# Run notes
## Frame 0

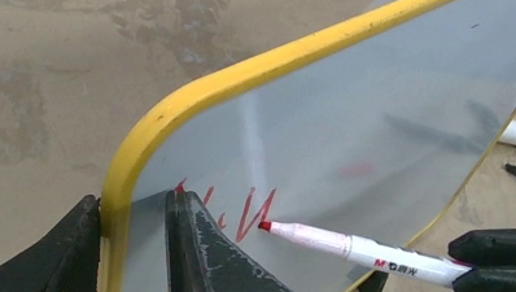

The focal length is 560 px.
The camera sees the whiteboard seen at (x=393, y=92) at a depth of 22.5 cm.
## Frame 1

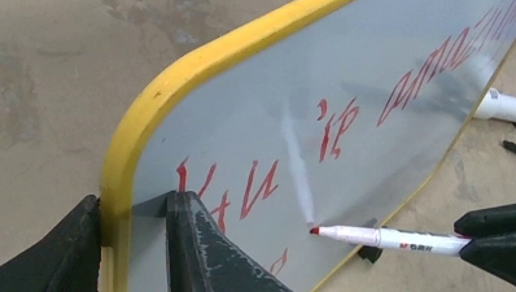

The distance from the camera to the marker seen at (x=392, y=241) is 29.7 cm.
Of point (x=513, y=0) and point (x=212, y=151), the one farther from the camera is point (x=513, y=0).
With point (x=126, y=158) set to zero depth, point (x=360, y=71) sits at 8.3 cm.
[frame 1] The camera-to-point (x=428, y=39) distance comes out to 24.0 cm.
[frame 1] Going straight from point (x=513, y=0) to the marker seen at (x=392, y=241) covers 14.6 cm.
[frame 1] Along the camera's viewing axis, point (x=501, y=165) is 60.4 cm out.
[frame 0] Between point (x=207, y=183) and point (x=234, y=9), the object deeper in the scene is point (x=234, y=9).
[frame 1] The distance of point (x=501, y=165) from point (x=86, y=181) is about 42.7 cm.
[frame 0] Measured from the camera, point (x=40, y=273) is 8.6 cm away.
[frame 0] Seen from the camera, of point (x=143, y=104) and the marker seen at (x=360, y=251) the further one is point (x=143, y=104).
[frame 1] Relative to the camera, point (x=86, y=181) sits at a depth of 37.5 cm.
